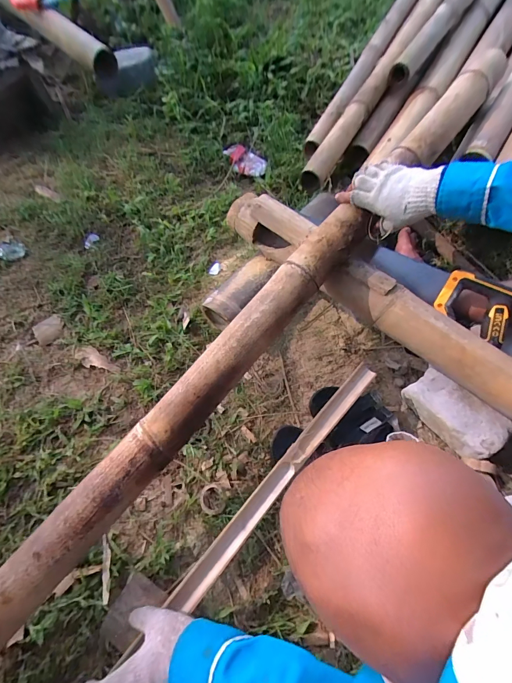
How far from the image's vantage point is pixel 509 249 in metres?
0.813

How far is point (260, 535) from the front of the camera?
0.613 m

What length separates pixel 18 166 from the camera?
3.618 ft

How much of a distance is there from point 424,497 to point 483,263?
871 mm

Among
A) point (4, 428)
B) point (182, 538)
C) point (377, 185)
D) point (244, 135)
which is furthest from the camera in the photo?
point (244, 135)

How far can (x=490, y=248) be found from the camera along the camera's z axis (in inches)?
32.73

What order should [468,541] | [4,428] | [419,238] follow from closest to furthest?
[468,541] → [4,428] → [419,238]

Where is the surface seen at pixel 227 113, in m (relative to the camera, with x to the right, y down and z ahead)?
(-0.091, -0.740, 1.095)

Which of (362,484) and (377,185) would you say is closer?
(362,484)

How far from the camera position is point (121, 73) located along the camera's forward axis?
1309mm

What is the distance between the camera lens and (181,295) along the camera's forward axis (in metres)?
0.840

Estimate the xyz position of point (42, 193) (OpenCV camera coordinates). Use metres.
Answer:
(-0.656, -0.454, 1.038)

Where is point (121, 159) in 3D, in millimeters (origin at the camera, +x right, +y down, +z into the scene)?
(-429, -579, 1077)

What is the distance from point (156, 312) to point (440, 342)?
2.011 ft

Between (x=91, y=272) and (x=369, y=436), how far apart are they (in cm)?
76.8

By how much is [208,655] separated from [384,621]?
13.74 inches

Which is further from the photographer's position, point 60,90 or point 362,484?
point 60,90

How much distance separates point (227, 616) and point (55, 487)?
1.254ft

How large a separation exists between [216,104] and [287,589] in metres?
1.312

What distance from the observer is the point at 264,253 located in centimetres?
74.0

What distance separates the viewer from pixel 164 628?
42.3 cm

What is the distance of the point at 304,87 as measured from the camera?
1.049 m

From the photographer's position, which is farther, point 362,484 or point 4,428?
point 4,428
